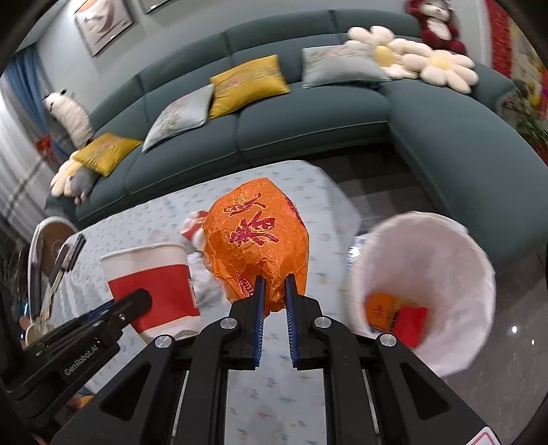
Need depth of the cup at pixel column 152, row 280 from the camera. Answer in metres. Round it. 0.15 meters
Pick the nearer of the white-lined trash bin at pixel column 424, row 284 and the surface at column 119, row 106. the white-lined trash bin at pixel column 424, row 284
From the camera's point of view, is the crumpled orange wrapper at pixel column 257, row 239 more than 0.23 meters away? nope
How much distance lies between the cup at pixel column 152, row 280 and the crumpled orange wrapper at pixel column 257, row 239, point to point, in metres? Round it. 0.09 meters
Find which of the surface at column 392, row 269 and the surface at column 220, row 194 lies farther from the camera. the surface at column 220, row 194
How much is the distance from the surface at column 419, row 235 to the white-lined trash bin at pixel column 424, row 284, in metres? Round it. 0.14 meters
